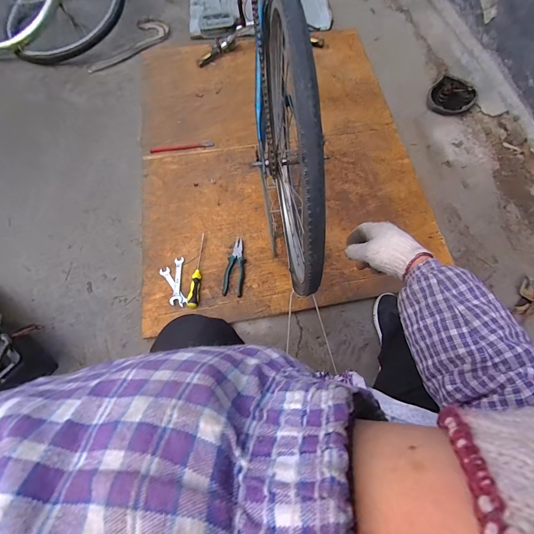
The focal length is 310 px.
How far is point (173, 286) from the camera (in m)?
0.938
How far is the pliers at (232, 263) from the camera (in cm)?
96.8
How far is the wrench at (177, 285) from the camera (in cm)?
94.9
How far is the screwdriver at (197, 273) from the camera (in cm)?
95.8
